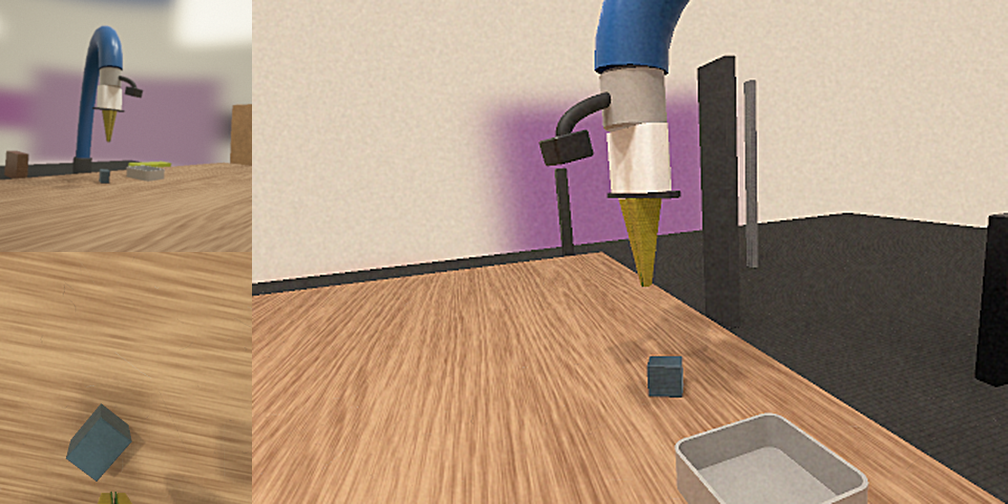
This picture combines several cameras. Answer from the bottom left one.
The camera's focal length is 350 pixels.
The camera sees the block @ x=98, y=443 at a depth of 22.2cm.
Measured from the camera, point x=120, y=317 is 24.3cm away.
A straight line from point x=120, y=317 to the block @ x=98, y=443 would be 8.7cm long.
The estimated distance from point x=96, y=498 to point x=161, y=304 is 15.2cm.
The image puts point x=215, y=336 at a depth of 25.0cm.
